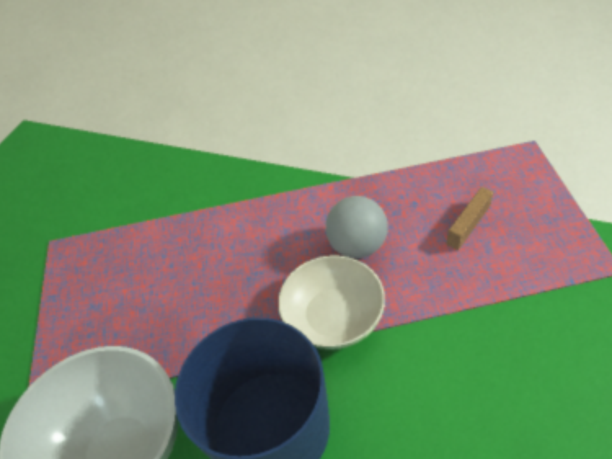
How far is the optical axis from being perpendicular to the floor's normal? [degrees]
Approx. 50°
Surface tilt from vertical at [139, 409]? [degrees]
Approx. 53°
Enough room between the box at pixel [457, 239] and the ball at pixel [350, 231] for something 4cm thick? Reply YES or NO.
YES
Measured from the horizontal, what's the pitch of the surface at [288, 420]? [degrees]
Approx. 0°
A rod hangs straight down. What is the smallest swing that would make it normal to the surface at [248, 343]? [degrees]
Approx. 88°
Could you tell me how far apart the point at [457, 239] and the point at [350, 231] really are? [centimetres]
Approx. 12cm
